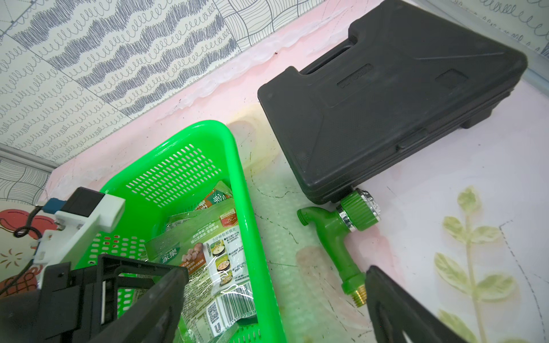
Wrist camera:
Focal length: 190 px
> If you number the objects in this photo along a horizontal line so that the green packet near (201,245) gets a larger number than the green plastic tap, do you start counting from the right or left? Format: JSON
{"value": "right"}
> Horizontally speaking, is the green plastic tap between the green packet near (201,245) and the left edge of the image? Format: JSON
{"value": "no"}
